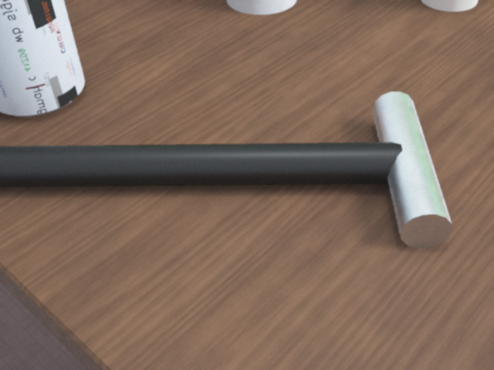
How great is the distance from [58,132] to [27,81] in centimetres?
3.9

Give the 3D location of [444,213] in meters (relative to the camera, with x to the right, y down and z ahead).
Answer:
(0.102, 0.015, 0.299)

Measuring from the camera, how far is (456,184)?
13.73 inches

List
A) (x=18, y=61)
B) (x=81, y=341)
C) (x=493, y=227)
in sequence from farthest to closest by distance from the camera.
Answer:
(x=18, y=61)
(x=493, y=227)
(x=81, y=341)

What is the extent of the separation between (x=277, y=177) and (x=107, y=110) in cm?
14.9

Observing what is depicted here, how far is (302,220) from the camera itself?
1.087ft

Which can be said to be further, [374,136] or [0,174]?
[374,136]

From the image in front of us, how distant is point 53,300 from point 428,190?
0.20 metres

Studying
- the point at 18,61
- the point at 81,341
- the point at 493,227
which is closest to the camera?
the point at 81,341

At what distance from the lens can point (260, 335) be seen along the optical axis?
278 mm

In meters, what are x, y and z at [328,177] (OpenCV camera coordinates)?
(0.047, -0.004, 0.337)

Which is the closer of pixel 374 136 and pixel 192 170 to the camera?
pixel 192 170

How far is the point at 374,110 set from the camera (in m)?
0.38

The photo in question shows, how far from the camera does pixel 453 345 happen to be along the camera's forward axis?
10.64 inches

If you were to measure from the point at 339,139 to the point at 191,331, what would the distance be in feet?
0.55

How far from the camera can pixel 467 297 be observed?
0.29 metres

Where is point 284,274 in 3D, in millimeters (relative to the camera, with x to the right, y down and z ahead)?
(20, 47, 304)

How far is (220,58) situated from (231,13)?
0.249 feet

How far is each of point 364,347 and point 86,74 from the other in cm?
30.2

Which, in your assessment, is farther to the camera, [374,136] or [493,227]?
[374,136]

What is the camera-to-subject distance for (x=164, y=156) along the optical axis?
339 millimetres

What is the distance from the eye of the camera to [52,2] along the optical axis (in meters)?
0.37

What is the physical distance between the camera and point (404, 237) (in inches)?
12.12
